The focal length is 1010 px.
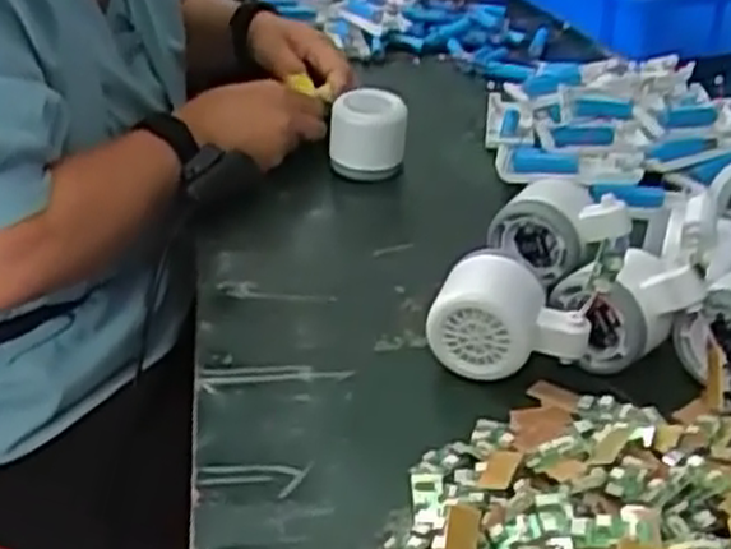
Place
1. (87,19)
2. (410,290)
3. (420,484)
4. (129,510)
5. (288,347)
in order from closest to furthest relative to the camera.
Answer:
(420,484), (288,347), (410,290), (87,19), (129,510)

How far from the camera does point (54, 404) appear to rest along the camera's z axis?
78.7 cm

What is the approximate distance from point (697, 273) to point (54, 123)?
16.17 inches

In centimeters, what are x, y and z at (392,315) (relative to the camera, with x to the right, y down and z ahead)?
(1.7, 2.6, 63.6)

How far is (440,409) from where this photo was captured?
1.783 feet

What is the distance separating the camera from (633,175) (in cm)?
81.3

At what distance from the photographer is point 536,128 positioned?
2.983 ft

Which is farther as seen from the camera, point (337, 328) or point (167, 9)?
point (167, 9)

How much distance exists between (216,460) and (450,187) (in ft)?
1.26

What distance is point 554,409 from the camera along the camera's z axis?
547 mm

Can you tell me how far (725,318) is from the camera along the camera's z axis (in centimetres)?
56.8

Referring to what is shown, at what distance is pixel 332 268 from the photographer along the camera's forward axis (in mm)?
686

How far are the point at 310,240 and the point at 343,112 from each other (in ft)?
0.42

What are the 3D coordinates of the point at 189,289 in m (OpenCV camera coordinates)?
(-0.142, 0.012, 0.810)

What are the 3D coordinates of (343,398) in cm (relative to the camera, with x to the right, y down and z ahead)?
(-1.2, 6.8, 55.1)

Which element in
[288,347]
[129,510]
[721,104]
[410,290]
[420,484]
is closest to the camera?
[420,484]

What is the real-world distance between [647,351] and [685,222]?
84 mm

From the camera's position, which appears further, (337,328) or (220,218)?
(220,218)

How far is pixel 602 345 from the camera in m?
0.58

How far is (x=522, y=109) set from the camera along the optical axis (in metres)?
0.94

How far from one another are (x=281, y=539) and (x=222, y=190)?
0.37 metres

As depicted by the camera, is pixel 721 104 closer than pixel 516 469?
No

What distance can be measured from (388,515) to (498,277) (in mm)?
162
